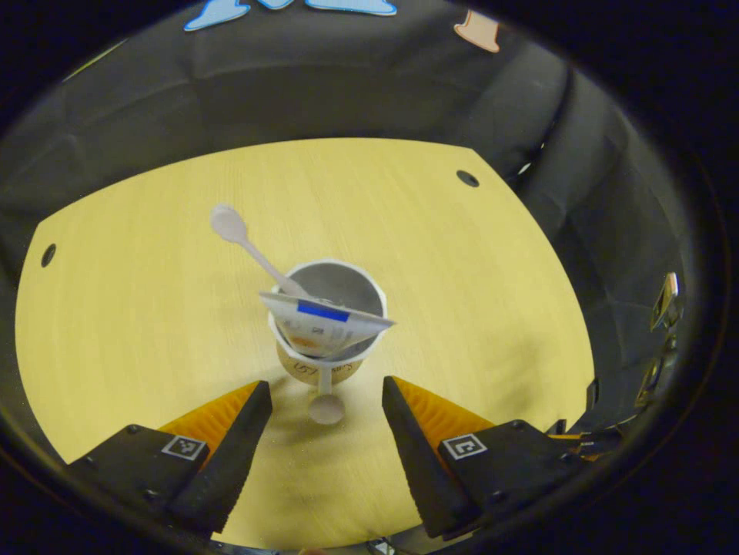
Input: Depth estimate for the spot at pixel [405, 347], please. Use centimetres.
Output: 25.6
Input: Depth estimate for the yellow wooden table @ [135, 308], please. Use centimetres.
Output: 18.6
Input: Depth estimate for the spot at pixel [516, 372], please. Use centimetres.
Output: 27.1
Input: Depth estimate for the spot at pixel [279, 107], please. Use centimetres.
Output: 35.5
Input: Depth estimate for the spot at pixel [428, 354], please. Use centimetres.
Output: 25.8
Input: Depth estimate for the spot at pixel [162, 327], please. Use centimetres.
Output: 19.1
